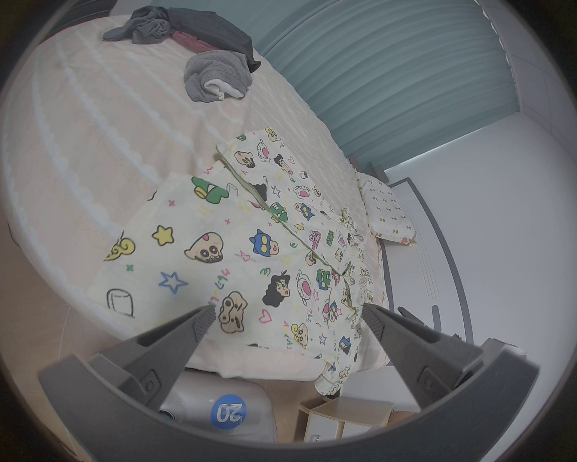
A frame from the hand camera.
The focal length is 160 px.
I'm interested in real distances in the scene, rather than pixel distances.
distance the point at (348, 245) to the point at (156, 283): 0.521 m
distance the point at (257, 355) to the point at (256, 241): 0.165 m
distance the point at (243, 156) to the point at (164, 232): 0.194 m
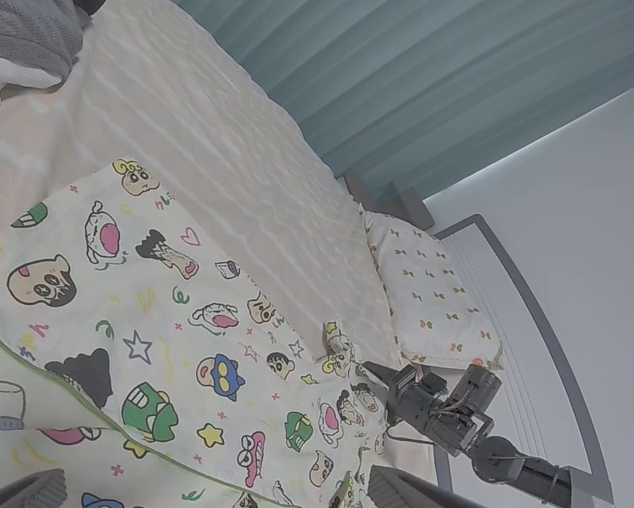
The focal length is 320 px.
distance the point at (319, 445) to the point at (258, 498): 0.131 m
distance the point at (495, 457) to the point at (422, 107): 1.505 m
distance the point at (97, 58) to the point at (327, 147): 1.341 m
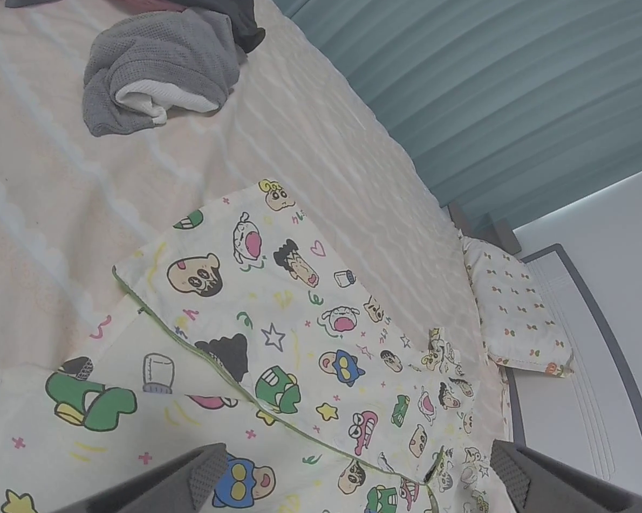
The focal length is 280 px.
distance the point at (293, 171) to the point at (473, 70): 1.286 m
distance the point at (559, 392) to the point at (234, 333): 1.093 m
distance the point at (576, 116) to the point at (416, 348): 1.598 m
